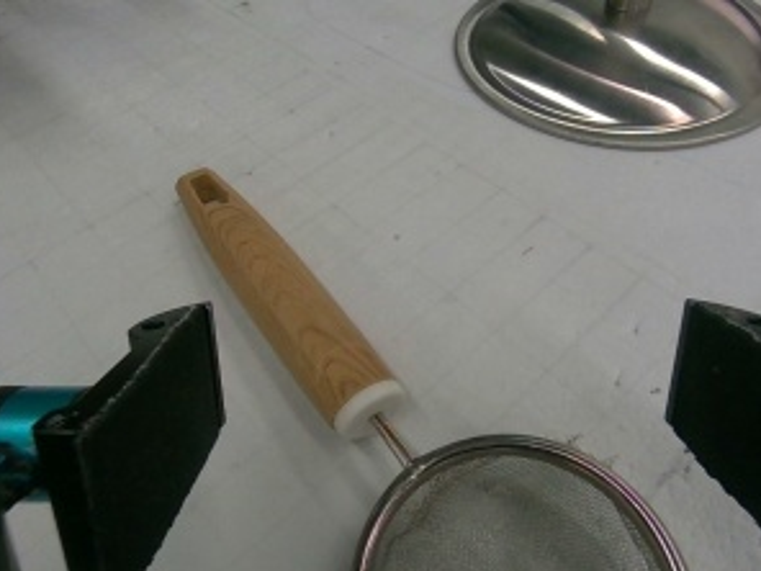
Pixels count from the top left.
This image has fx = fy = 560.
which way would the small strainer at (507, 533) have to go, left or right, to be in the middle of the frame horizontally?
left
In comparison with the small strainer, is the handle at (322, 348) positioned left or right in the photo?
left
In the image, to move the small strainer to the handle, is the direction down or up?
up
